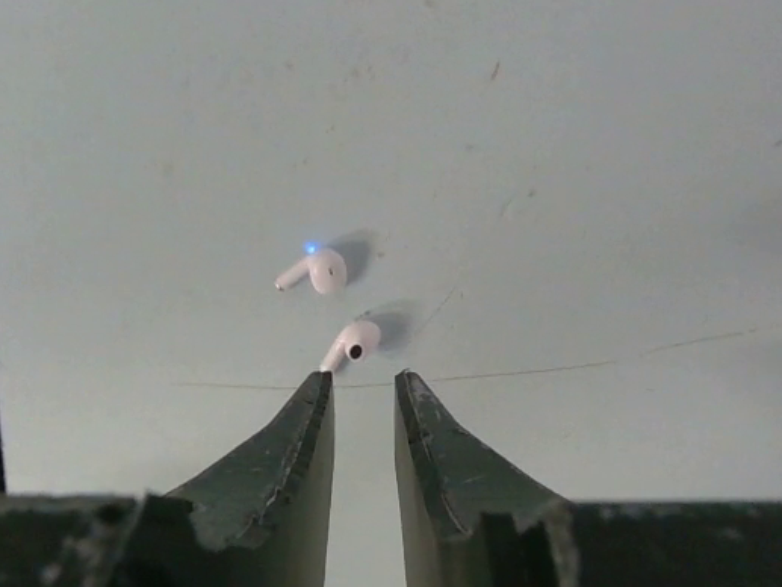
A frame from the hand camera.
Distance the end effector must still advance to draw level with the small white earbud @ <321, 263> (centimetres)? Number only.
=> 10.4
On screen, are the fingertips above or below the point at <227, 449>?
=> above
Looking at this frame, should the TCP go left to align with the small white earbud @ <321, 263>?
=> yes
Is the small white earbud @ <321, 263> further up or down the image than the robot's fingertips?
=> up
